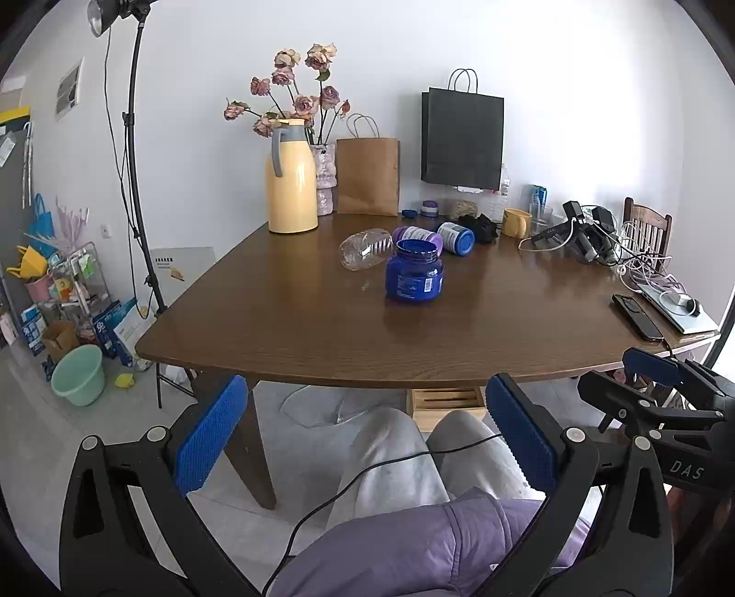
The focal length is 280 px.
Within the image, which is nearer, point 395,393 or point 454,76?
point 454,76

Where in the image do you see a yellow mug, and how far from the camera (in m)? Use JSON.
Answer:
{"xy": [516, 223], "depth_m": 0.738}

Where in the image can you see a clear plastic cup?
(364,248)

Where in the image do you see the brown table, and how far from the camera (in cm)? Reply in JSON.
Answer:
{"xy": [321, 340], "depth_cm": 34.6}

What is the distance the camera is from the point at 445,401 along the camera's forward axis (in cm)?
95.1

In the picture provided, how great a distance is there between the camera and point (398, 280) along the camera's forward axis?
405 millimetres

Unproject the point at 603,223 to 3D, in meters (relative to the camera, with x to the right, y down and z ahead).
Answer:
(0.741, -0.215, 0.627)

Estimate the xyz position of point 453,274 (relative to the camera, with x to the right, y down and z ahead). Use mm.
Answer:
(168, -35, 522)

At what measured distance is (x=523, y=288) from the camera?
0.483 m

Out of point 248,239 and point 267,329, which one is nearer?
point 267,329

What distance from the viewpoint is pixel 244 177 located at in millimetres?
944

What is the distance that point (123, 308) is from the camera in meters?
1.141

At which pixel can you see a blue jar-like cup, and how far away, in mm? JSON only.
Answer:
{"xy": [414, 271], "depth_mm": 395}

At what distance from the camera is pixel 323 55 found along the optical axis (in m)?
0.505

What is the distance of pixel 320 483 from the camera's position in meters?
0.779

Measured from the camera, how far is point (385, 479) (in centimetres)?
32.8

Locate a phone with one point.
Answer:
[636, 316]

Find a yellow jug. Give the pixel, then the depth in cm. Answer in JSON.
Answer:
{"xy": [290, 177], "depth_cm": 65.3}

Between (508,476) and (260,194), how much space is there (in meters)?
1.101

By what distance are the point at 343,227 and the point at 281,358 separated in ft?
1.784

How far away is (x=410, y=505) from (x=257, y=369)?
0.845ft

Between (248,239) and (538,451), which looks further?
(248,239)

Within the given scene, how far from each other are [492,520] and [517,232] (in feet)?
2.494
